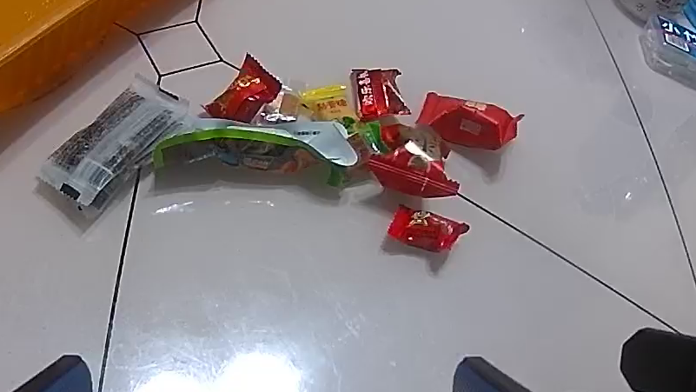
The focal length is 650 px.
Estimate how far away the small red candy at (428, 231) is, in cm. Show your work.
Real size ≈ 3.9 cm
Edge pixels: (391, 221), (456, 240)
Size in pixels = √((456 - 391)² + (240 - 221)²) = 68 px
Distance = focal length × real size / size in pixels = 650 × 3.9 / 68 = 37.3 cm
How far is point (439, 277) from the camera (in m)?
0.362
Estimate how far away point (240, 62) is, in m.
0.437
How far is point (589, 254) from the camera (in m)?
0.390
